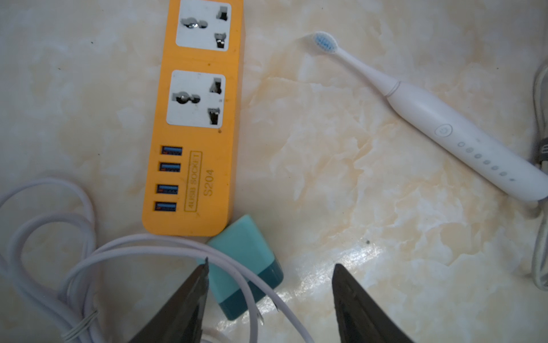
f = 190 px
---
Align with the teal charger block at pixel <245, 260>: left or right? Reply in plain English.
left

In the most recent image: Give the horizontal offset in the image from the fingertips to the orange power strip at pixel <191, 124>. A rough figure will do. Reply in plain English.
That's 49 millimetres to the left.

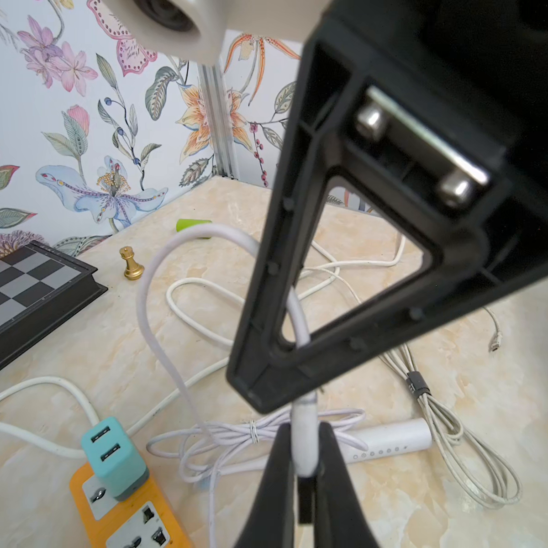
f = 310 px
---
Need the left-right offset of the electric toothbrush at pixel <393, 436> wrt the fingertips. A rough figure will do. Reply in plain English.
It comes to 79 millimetres to the right.

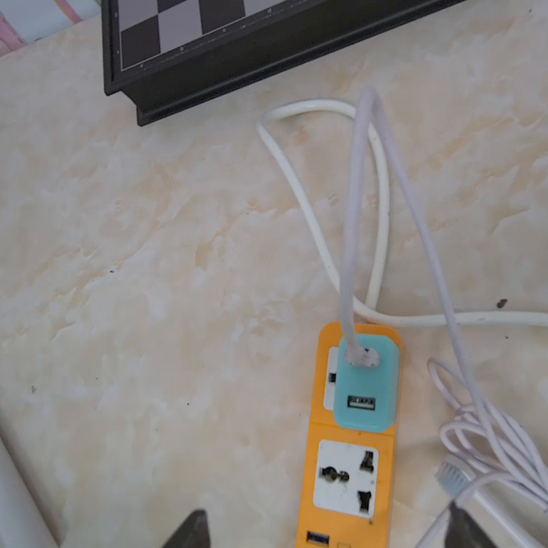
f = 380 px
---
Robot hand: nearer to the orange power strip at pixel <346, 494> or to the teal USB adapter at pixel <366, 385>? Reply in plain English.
The teal USB adapter — that one's closer.

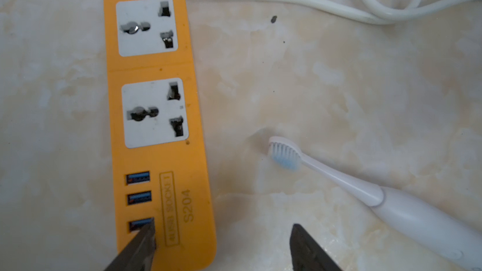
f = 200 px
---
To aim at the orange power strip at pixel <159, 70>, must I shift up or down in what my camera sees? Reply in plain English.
Up, as the camera sees it.

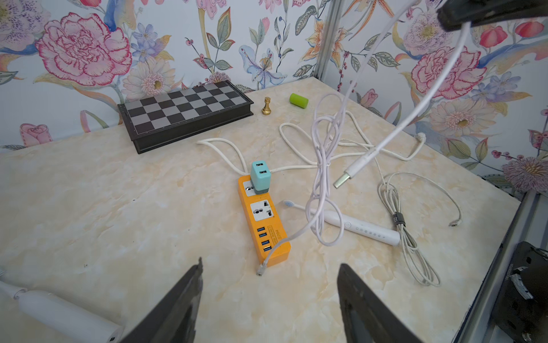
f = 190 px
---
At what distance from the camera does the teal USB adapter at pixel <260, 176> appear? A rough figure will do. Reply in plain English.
Close to 329 millimetres.

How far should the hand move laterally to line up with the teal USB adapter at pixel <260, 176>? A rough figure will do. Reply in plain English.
It comes to 19 millimetres to the left.

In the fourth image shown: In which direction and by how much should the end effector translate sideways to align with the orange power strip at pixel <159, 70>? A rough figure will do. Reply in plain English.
Just about 36 millimetres to the left.

